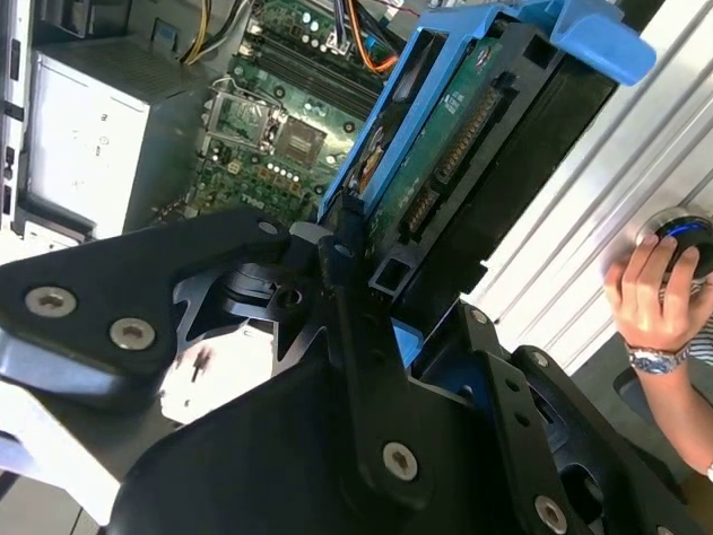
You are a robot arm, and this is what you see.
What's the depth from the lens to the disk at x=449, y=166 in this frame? 115 mm.
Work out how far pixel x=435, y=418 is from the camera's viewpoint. 88 mm.
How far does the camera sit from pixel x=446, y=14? 160 mm.
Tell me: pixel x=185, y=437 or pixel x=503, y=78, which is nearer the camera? Pixel x=185, y=437.
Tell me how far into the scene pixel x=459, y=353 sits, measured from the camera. 118 mm.
